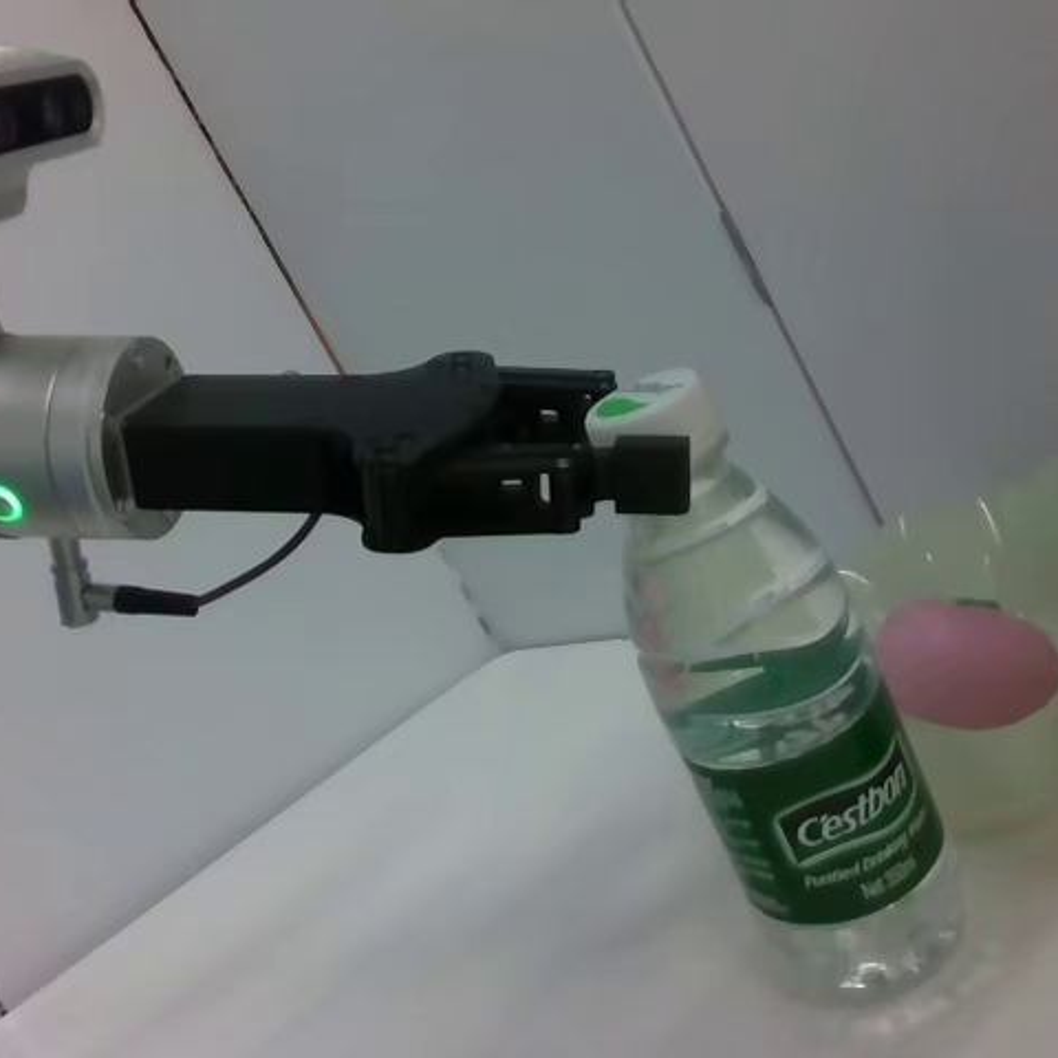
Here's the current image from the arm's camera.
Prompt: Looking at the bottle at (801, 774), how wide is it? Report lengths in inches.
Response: Somewhere near 2.4 inches.

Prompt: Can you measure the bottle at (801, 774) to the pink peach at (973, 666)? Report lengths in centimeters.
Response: About 13.1 centimeters.

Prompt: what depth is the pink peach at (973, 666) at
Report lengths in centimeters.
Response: 46.1 centimeters or so.

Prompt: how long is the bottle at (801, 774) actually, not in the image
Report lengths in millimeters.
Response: It's 184 millimeters long.

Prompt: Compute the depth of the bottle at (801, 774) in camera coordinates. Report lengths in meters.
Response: Maybe 0.360 meters.

